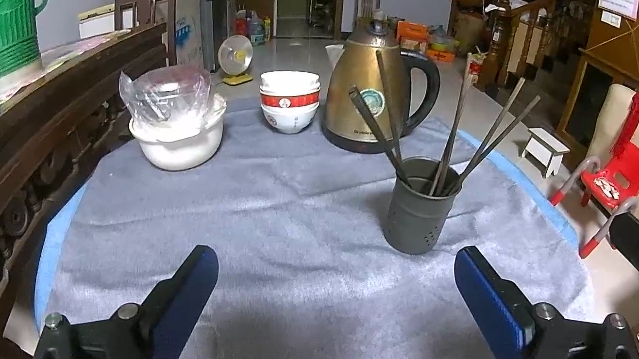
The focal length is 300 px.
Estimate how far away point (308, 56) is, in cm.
343.9
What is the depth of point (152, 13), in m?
1.197
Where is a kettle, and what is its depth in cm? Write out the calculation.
Pixel: (346, 131)
Edges: (327, 139), (412, 51)
Size in pixels = √((412 - 327)² + (139 - 51)²) = 122 px
Real size ≈ 23.1 cm
Depth = focal length × real size / size in pixels = 300 × 23.1 / 122 = 56.8 cm
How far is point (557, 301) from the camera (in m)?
0.285
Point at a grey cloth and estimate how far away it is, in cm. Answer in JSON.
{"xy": [327, 336], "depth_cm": 26.5}
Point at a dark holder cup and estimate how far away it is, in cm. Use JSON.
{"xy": [416, 216], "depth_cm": 32.7}
